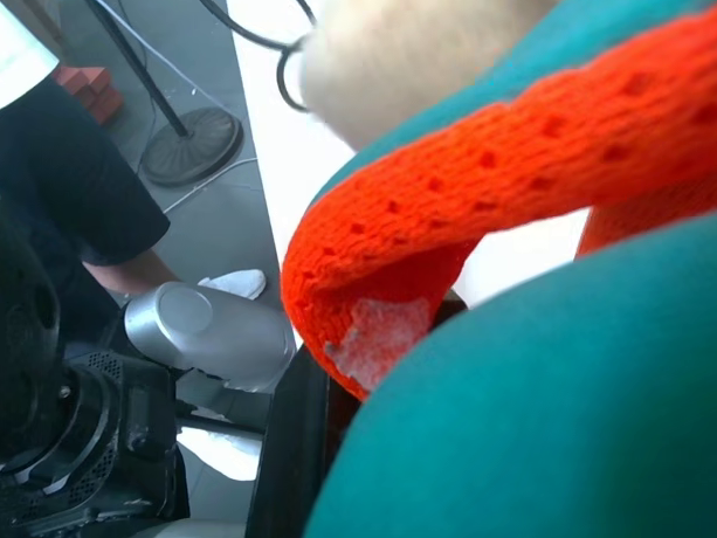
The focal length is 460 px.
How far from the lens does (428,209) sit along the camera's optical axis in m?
0.052

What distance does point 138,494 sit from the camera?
1.055 feet

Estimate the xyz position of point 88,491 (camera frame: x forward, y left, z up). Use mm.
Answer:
(296, 176, -146)

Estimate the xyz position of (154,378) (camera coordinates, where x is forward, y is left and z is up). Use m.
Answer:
(0.371, 0.165, -0.089)

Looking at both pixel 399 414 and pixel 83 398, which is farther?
pixel 83 398

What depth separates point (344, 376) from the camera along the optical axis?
6.4cm

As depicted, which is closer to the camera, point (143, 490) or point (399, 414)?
point (399, 414)

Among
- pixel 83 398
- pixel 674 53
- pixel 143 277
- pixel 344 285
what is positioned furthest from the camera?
pixel 143 277

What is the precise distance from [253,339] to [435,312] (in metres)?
0.377

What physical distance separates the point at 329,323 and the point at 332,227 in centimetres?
1.4

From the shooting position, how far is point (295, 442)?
61 millimetres

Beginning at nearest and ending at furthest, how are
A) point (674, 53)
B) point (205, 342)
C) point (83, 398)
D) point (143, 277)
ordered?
point (674, 53)
point (83, 398)
point (205, 342)
point (143, 277)

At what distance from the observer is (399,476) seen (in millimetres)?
50

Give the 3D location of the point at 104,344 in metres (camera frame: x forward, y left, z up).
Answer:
(0.396, 0.220, -0.066)

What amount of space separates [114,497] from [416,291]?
0.332 m

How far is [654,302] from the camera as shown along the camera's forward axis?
0.162 ft

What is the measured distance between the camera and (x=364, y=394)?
6.5cm

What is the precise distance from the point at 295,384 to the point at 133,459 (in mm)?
317

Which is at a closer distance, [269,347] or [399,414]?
[399,414]

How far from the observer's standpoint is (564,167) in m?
0.046

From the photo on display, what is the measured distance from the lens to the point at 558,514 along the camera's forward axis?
0.045 metres

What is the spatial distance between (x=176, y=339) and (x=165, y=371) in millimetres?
29

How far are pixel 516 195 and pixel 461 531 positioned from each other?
0.114ft
